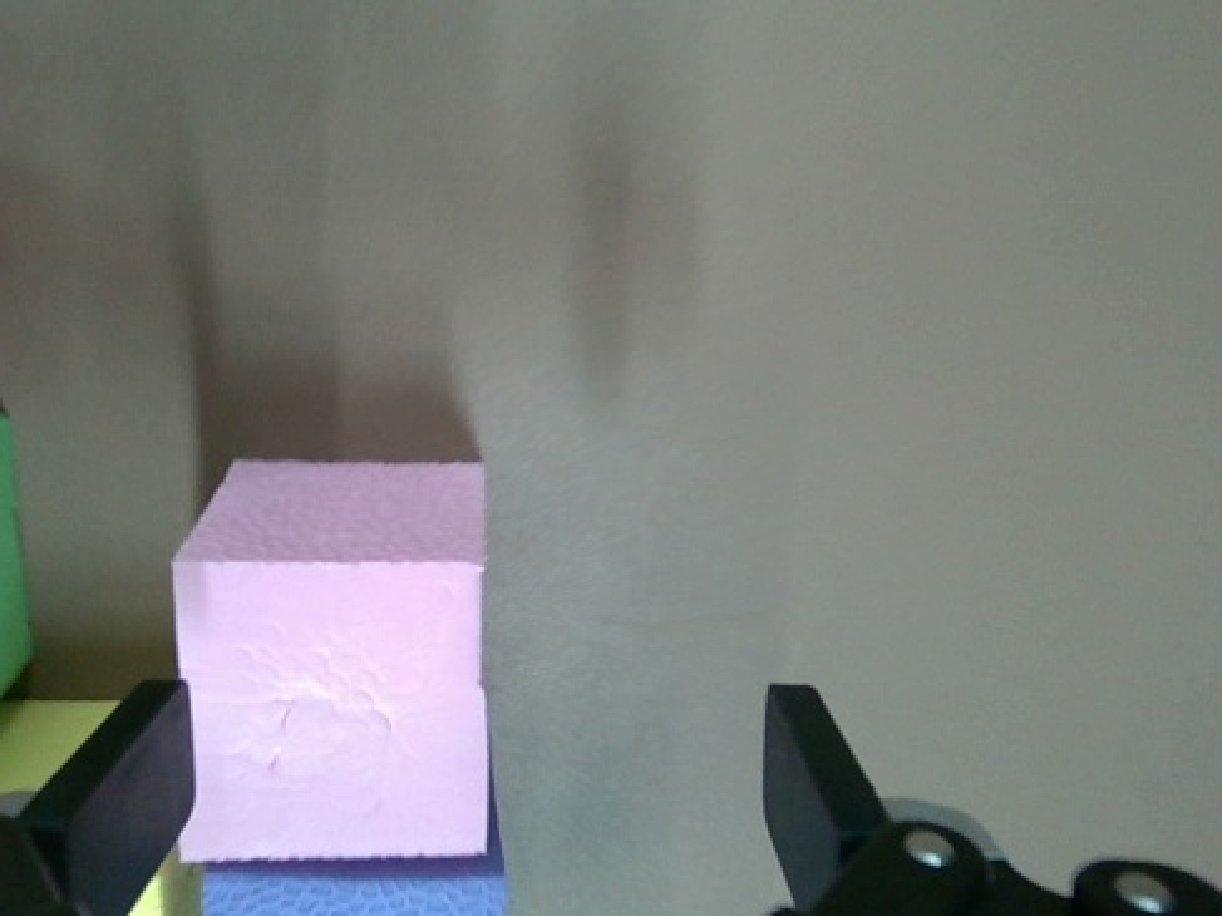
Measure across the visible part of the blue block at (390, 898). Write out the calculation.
Physical span ≈ 5.7 cm
Edge pixels: (204, 898), (505, 898)
Span in pixels = 505 - 204 = 301 px
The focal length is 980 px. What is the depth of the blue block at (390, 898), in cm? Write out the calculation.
Distance from the camera = focal length × physical span / span in pixels = 980 × 5.7 / 301 = 18.6 cm
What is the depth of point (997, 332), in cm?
24.0
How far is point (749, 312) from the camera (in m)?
0.233
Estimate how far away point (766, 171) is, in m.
0.226
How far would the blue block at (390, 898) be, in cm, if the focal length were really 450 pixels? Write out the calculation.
Distance from the camera = focal length × physical span / span in pixels = 450 × 5.7 / 301 = 8.5 cm
